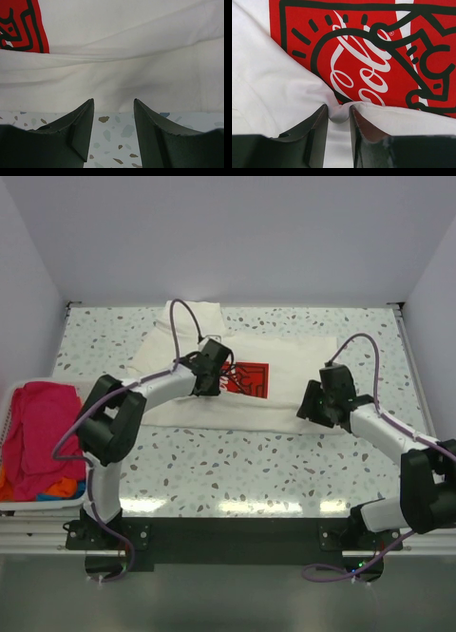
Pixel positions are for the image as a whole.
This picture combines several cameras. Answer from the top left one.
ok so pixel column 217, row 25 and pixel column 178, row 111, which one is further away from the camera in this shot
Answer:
pixel column 178, row 111
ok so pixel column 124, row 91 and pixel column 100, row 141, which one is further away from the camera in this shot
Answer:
pixel column 100, row 141
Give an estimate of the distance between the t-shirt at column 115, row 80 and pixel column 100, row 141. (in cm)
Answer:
11.1
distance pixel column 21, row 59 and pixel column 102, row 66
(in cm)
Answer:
12.3
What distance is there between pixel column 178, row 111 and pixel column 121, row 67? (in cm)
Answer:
9.0
